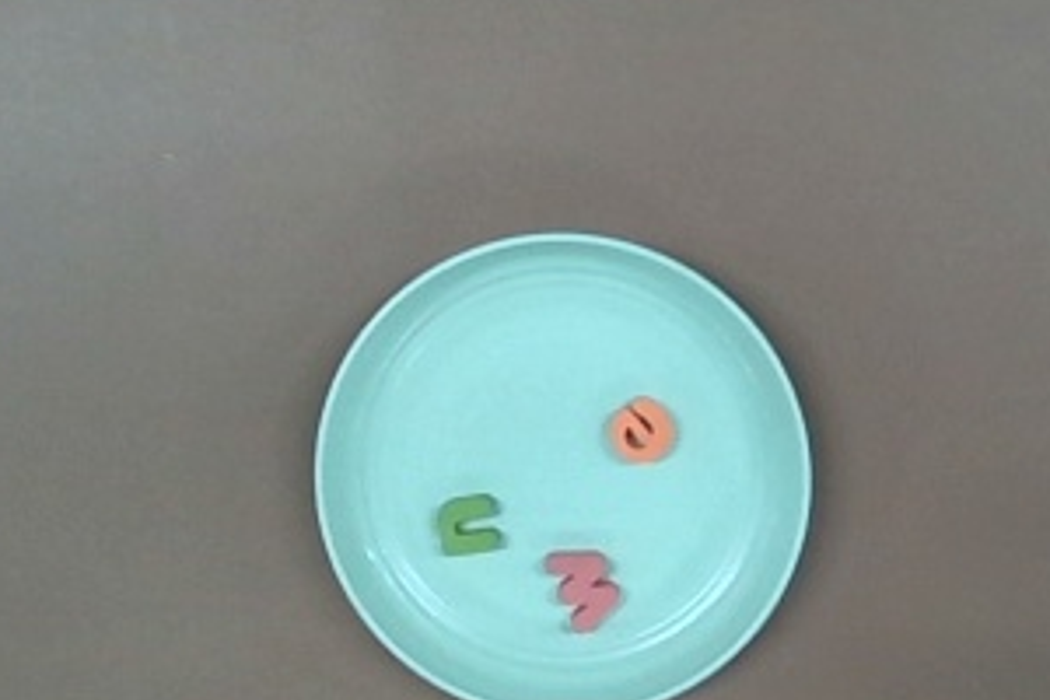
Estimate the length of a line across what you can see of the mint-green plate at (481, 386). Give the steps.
Physical span ≈ 19.9 cm
Edge pixels: (316, 477), (810, 477)
Span in pixels = 810 - 316 = 494 px
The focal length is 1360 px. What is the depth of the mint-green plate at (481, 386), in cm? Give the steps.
Distance from the camera = focal length · physical span / span in pixels = 1360 · 19.9 / 494 = 54.8 cm
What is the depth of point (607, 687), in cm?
56.6
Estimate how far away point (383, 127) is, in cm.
55.1
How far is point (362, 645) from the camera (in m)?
0.583
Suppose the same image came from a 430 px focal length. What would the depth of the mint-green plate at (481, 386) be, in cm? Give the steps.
Distance from the camera = focal length · physical span / span in pixels = 430 · 19.9 / 494 = 17.3 cm
